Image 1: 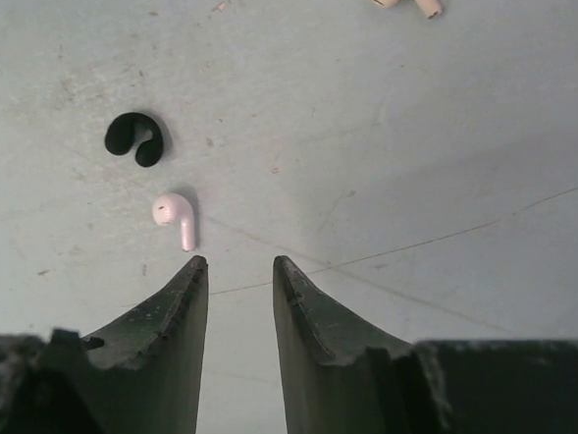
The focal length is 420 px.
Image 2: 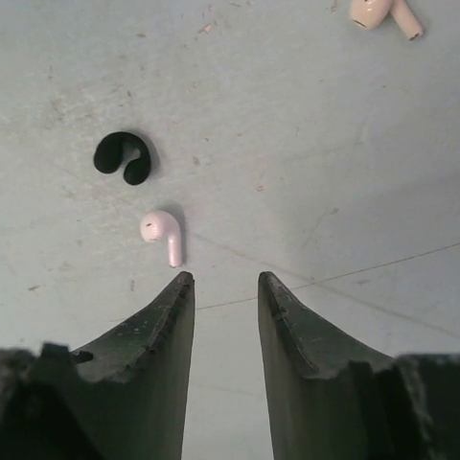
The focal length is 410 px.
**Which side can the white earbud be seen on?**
left

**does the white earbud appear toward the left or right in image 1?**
left

